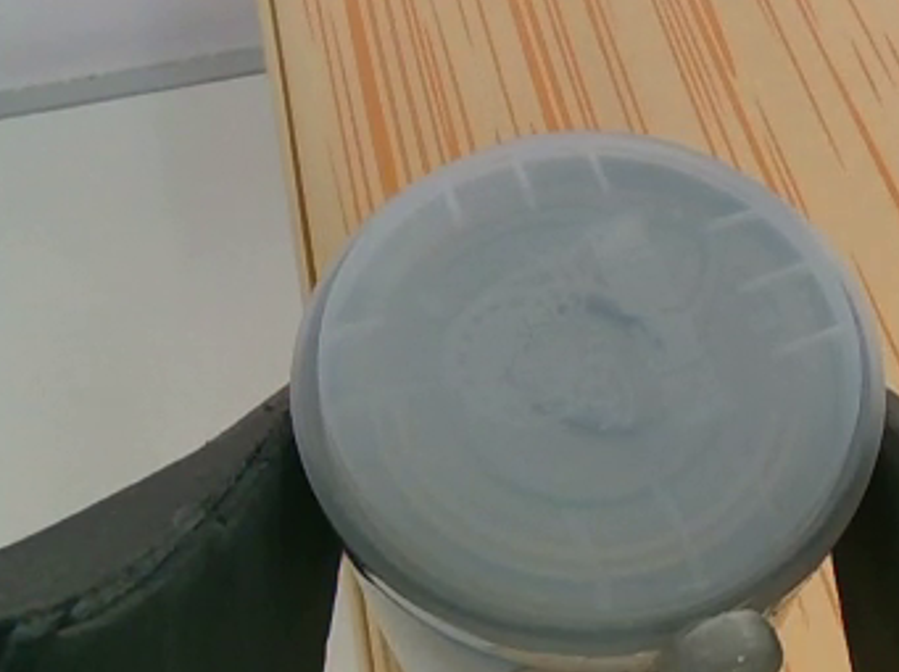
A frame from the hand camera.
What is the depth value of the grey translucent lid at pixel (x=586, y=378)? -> 11.0 cm
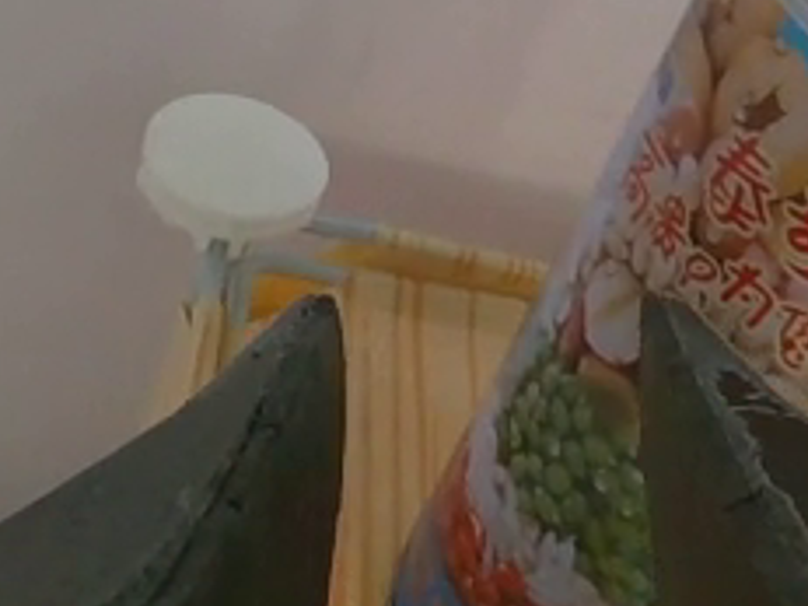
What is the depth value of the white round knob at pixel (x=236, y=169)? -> 26.2 cm
